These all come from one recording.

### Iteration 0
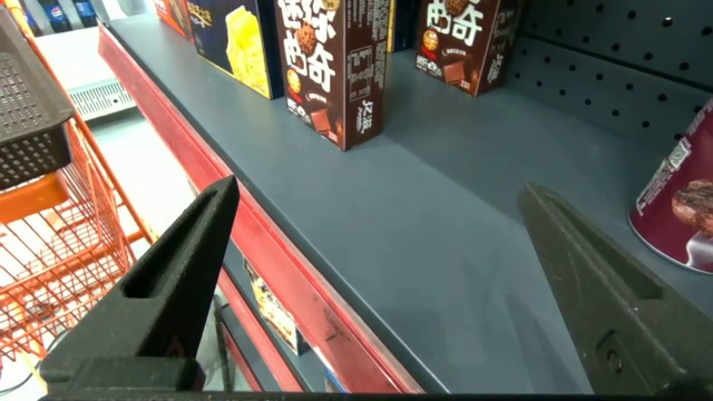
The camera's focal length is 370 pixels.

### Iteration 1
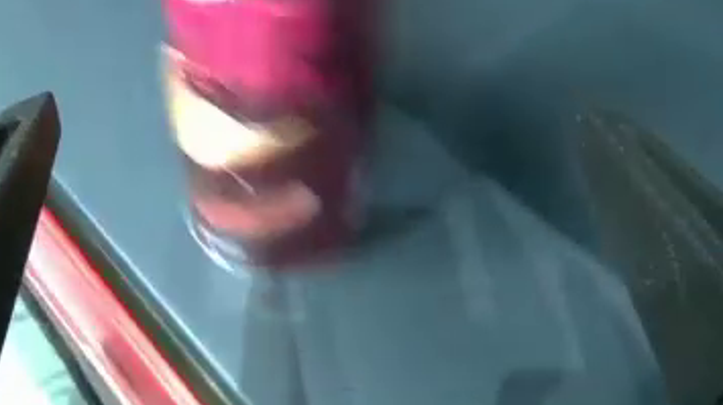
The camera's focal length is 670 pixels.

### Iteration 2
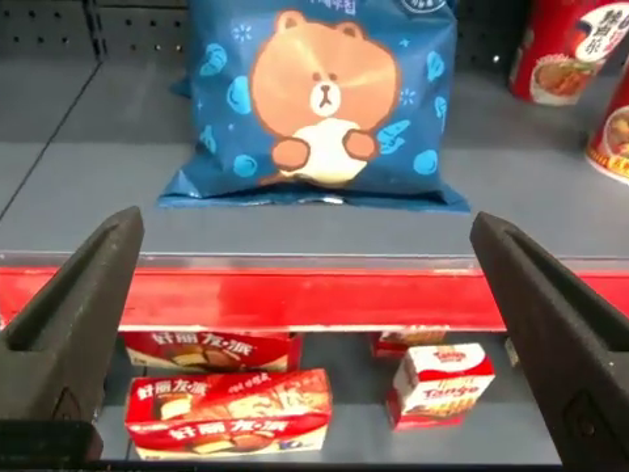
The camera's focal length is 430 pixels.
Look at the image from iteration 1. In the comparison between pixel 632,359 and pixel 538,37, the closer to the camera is pixel 632,359.
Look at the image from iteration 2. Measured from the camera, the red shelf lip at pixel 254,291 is 25.9 cm away.
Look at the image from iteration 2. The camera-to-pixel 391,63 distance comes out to 25.7 cm.
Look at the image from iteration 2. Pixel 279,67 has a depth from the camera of 24.8 cm.
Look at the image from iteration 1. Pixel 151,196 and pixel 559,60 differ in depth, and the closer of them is pixel 151,196.
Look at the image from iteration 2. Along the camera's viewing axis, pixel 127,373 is 61.7 cm out.
